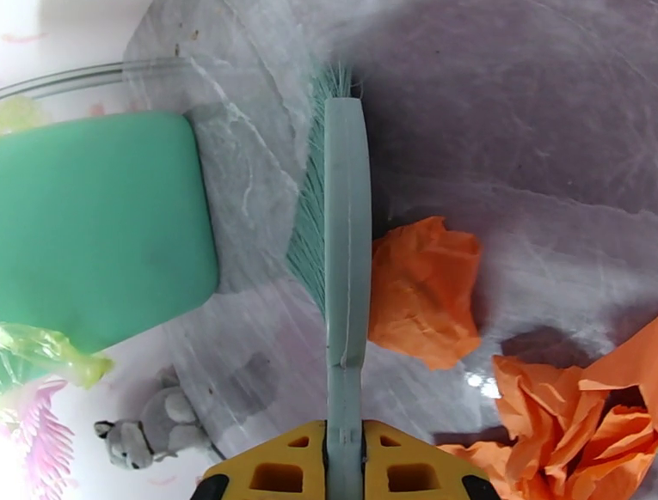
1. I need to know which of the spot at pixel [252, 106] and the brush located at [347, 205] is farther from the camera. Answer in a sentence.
The spot at pixel [252, 106] is the more distant one.
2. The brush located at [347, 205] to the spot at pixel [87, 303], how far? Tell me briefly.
Straight line: 21.9 cm.
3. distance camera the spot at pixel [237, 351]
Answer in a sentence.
I'd say 31.5 cm.
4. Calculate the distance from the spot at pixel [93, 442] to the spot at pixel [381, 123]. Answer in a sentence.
That's roughly 81.0 cm.
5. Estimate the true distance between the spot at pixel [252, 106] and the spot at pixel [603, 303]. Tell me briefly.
roughly 20.2 cm
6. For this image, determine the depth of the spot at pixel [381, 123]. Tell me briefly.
Somewhere near 13.8 cm.
